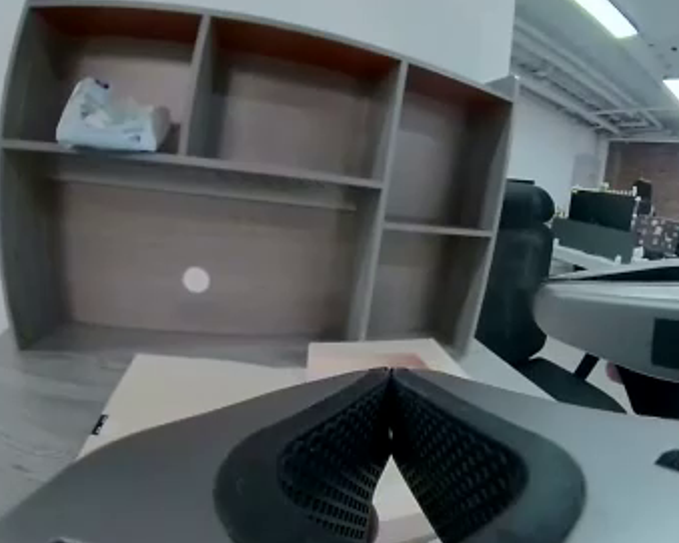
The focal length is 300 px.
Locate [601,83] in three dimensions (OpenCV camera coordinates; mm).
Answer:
(3153, -2207, 2371)

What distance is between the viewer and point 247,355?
22.35 inches

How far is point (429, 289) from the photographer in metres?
0.72

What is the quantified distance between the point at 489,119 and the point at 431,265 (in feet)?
1.19

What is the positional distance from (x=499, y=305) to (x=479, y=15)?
37.73 inches

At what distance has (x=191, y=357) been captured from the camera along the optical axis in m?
0.52

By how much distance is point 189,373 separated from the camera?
1.562ft

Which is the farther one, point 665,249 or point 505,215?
point 665,249

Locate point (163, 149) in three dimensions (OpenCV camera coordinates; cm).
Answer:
(-31.2, -20.0, 47.0)

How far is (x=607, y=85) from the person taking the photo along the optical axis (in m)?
2.32

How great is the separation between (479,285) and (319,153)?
0.42m

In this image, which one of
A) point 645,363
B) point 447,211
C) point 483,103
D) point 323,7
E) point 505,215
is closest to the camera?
point 645,363

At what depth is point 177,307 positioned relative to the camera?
0.59 metres

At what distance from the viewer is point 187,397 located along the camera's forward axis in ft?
1.41

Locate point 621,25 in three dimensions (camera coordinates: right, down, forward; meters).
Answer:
(1.896, -1.630, 1.082)

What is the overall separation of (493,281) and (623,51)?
323.6cm

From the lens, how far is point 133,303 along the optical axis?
562mm

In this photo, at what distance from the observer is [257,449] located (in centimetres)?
6.2

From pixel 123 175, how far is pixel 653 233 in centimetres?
287.3

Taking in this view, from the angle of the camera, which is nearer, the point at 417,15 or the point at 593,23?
the point at 417,15

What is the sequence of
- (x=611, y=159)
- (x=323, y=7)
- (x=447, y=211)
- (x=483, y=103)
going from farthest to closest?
(x=611, y=159) > (x=447, y=211) > (x=483, y=103) > (x=323, y=7)

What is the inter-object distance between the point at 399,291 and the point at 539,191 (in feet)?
2.51

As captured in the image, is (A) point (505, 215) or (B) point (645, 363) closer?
(B) point (645, 363)
